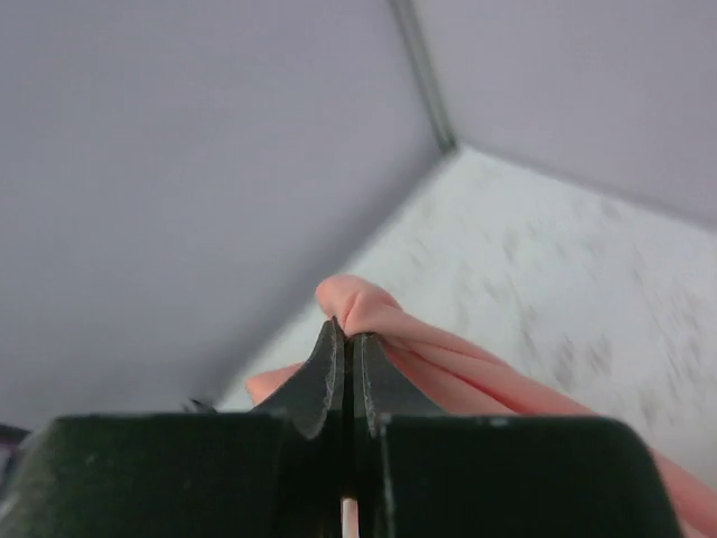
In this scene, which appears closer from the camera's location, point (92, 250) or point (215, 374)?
point (92, 250)

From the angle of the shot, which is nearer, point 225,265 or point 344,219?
point 225,265

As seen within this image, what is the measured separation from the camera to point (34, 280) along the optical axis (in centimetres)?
55.8

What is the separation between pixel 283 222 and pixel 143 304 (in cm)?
25.9

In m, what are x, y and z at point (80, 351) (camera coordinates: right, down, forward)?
(-0.407, 0.120, 0.639)

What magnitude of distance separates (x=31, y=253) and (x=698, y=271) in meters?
0.868

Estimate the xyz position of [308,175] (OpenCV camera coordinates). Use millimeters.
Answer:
(-82, -162, 750)

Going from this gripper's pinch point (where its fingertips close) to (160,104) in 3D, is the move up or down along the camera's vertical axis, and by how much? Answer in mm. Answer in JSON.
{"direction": "up", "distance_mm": 233}

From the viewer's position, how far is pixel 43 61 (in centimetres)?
46.7

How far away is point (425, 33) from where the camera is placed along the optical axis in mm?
730

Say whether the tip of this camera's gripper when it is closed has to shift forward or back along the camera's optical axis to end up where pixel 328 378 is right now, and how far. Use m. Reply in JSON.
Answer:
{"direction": "back", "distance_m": 0.055}

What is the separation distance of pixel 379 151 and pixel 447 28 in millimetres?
234

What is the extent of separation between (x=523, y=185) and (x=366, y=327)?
729 mm

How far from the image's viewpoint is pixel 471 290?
70.9 cm

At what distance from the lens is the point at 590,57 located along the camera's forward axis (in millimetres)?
547

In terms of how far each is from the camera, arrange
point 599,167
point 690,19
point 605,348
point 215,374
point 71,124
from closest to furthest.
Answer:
point 690,19, point 71,124, point 605,348, point 599,167, point 215,374

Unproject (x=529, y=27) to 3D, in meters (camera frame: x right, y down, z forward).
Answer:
(0.231, -0.324, 0.578)

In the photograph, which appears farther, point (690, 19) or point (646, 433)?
point (646, 433)

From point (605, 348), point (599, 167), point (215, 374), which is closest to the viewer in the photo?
point (605, 348)

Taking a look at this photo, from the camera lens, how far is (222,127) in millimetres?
622

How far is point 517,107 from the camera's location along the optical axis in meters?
0.708

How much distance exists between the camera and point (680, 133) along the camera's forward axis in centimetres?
53.9

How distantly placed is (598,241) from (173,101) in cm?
64.3

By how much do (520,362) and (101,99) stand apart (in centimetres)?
63.8

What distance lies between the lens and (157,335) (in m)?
0.707

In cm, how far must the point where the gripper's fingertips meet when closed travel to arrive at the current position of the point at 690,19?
52.5

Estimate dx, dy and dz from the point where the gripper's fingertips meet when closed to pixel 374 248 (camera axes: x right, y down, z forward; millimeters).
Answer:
(37, -63, 697)
